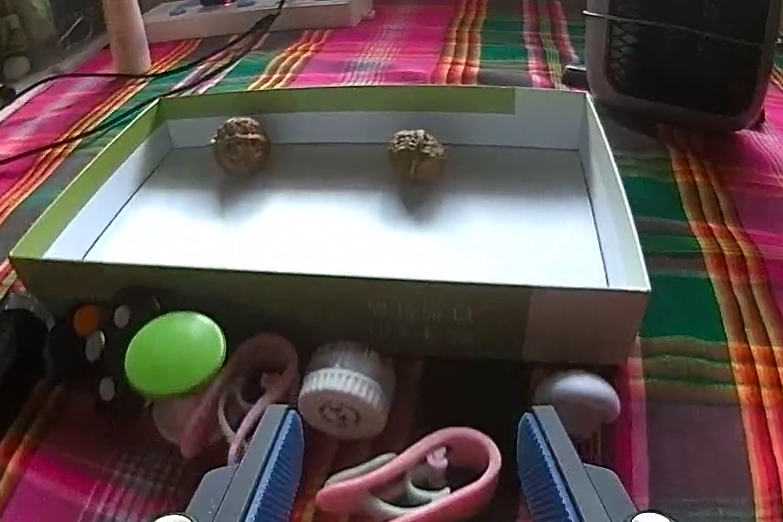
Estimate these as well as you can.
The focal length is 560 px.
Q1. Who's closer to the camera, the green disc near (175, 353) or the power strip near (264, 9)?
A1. The green disc.

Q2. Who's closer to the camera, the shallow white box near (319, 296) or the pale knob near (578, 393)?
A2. The pale knob.

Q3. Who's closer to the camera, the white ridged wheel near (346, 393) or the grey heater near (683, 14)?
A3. The white ridged wheel.

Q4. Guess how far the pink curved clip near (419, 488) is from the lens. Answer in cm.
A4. 14.5 cm.

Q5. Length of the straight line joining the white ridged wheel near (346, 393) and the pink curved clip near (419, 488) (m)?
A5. 0.033 m.

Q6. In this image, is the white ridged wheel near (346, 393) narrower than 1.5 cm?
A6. No.

